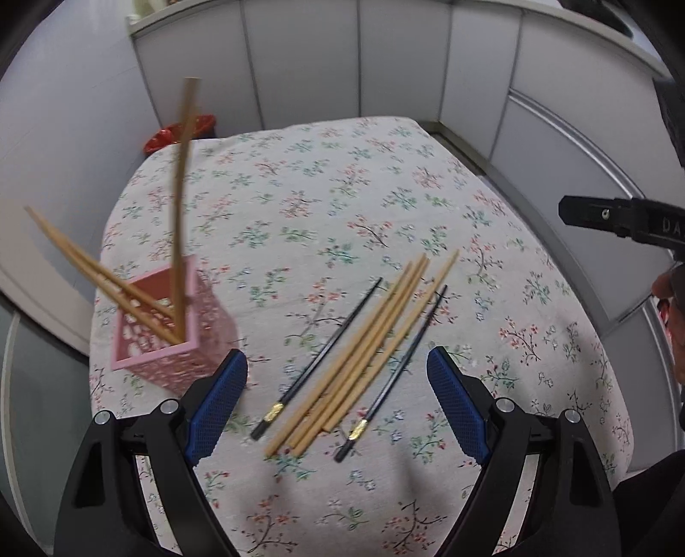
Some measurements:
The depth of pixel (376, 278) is 27 centimetres.
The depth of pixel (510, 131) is 64 centimetres.
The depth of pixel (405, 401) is 20 centimetres.
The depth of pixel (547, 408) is 17 centimetres.
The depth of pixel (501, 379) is 20 centimetres.
